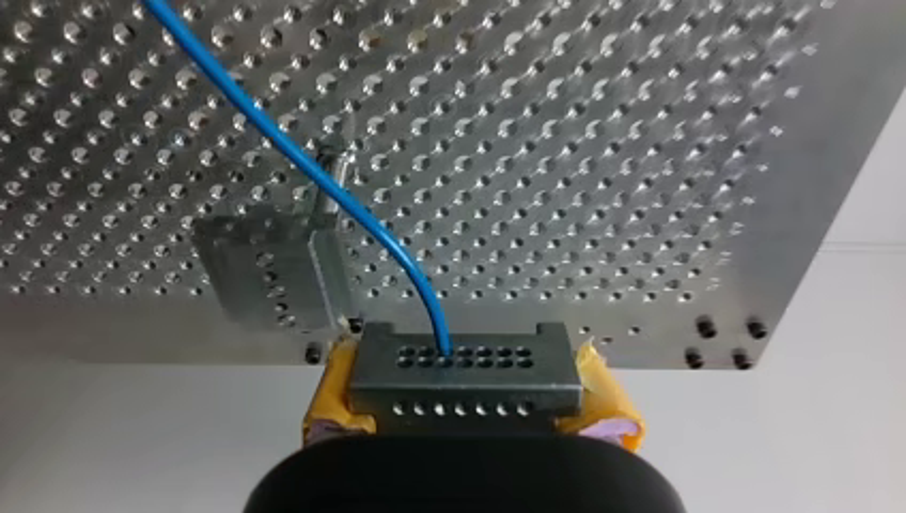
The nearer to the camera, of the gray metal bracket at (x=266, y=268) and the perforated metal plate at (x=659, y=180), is the gray metal bracket.
